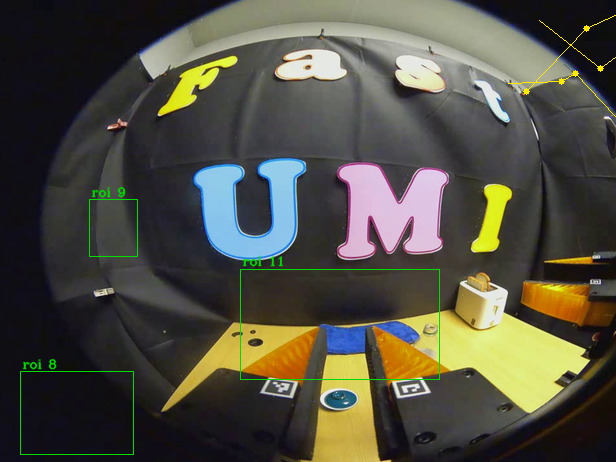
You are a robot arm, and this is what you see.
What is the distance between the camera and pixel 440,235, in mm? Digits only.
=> 536
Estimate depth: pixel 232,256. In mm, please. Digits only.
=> 568
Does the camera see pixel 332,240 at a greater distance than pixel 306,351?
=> yes
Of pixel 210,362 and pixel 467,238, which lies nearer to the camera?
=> pixel 210,362
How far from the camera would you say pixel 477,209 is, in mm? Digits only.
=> 507
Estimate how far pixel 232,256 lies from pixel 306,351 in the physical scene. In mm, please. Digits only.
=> 513
